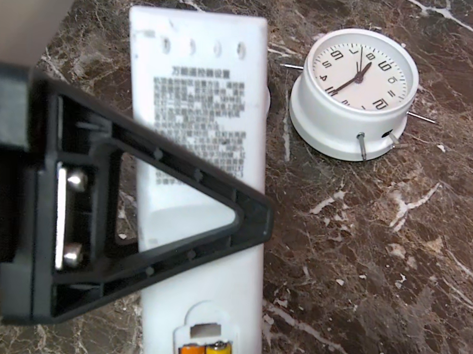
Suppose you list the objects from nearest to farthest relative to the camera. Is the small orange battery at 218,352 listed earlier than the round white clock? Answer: yes
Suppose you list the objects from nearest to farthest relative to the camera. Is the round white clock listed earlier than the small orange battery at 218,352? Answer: no
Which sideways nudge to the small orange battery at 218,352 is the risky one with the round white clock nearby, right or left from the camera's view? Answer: right
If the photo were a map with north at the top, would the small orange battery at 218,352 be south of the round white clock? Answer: yes
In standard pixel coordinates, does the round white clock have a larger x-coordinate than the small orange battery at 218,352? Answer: yes
